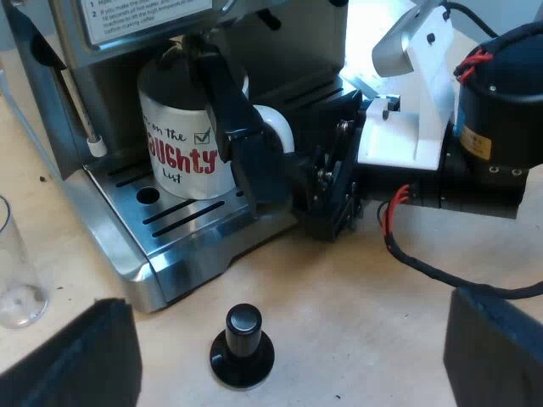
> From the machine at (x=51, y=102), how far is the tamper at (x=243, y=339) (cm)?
I'd say 22.5 centimeters.
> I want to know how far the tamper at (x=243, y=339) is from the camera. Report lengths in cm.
The camera is 35.2 centimeters from the tamper at (x=243, y=339).
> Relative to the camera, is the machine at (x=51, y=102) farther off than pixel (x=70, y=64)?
Yes
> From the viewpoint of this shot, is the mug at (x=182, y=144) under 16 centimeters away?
No
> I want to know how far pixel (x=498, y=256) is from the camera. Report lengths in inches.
About 19.1 inches.
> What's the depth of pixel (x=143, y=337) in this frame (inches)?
The camera is 16.1 inches from pixel (x=143, y=337).
